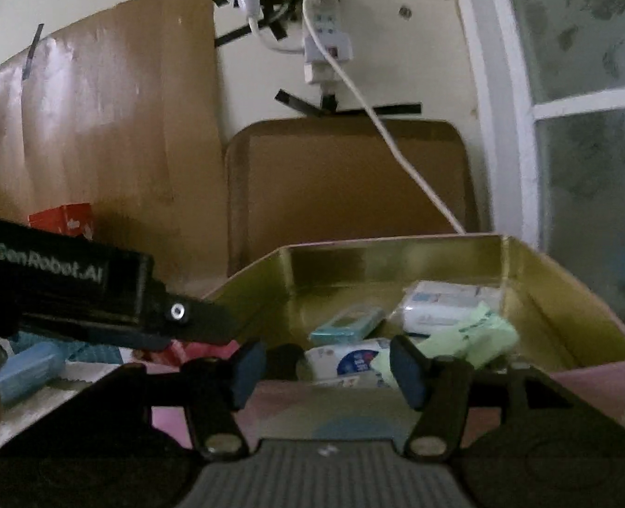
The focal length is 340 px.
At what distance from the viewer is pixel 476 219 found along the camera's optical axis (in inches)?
18.47

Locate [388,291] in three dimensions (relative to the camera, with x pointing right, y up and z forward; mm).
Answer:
(91, -45, 406)

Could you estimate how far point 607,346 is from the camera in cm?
13.6

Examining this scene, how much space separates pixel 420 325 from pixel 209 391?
246 millimetres

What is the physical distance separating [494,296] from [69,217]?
1.727 ft

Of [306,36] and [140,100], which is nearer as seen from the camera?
[306,36]

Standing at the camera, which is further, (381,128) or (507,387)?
(381,128)

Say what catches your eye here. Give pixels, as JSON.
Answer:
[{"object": "white cable", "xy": [395, 149]}, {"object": "blue case", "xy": [28, 372]}]

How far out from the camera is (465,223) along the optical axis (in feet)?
1.502

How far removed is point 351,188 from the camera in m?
0.460

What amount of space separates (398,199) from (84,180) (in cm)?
49.7

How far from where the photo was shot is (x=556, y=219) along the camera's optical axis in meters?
0.395

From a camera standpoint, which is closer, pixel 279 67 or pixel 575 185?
pixel 575 185

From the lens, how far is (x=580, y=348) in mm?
177

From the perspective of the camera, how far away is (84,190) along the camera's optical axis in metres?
0.478

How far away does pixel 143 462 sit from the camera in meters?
0.047

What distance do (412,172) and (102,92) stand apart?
49.2cm

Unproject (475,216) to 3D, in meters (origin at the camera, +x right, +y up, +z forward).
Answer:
(0.239, 0.057, 0.467)
